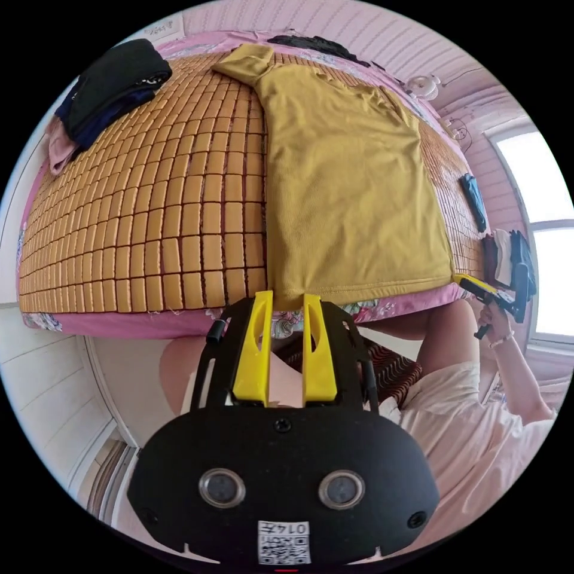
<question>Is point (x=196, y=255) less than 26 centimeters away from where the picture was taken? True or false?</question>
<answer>True</answer>
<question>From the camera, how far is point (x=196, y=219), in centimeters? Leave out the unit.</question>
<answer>20.2</answer>
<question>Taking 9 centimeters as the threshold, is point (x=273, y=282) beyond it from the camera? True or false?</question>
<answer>True</answer>
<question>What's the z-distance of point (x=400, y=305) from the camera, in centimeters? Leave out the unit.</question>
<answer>34.4</answer>
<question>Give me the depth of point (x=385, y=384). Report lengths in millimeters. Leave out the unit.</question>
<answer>391</answer>
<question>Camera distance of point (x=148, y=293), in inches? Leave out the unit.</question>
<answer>7.4</answer>
